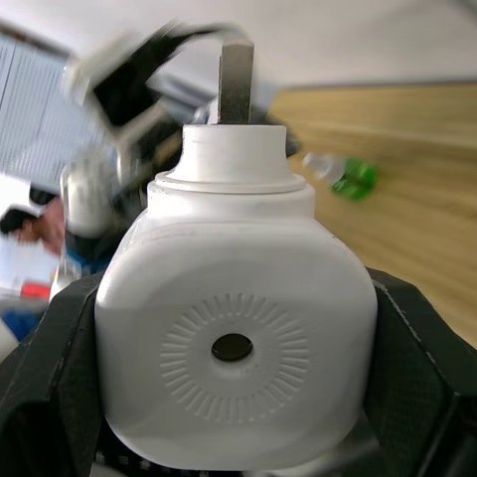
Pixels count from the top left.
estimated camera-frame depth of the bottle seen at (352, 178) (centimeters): 38.4
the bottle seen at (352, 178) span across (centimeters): 3.3
